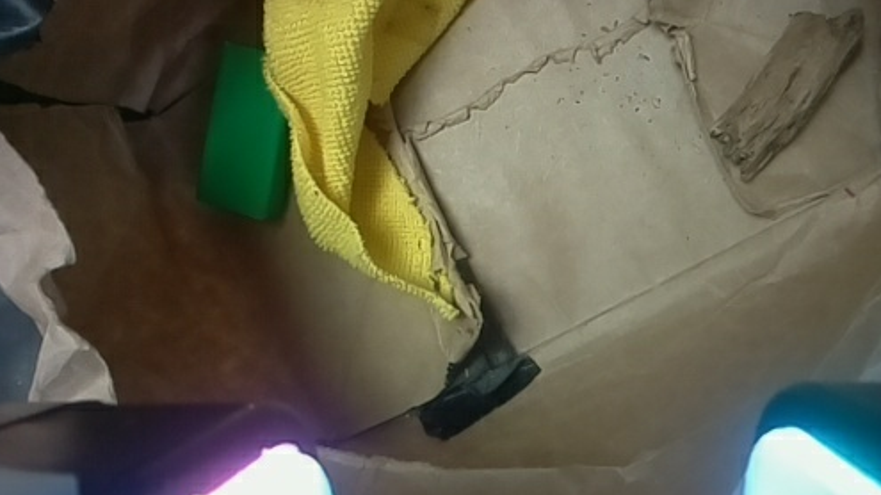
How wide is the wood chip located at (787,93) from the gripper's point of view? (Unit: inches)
0.9 inches.

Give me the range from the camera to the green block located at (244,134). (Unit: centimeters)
21.3 centimeters.

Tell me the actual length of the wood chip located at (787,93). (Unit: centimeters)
6.5 centimeters.

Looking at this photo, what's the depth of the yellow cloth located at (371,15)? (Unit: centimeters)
18.4 centimeters.

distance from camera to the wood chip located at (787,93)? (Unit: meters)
0.204 meters.

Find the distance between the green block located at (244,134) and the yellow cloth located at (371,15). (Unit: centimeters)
6.9 centimeters.

